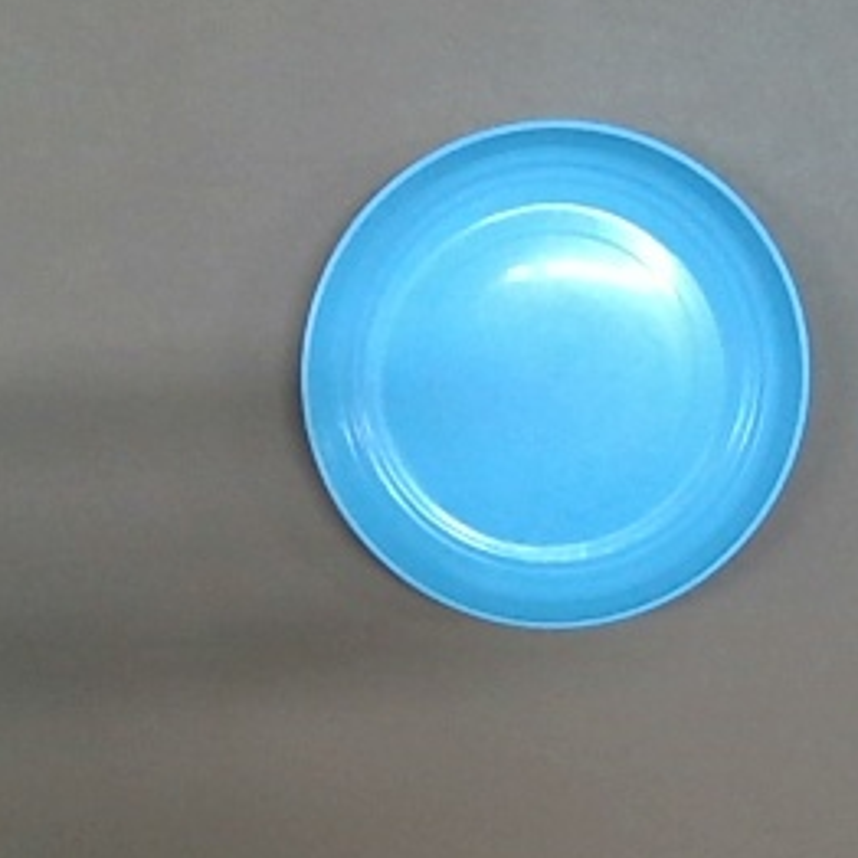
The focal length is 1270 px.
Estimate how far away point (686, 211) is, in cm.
48.9
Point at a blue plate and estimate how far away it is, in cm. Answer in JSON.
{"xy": [555, 335], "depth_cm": 50.6}
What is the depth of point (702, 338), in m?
0.504
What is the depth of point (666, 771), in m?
0.554
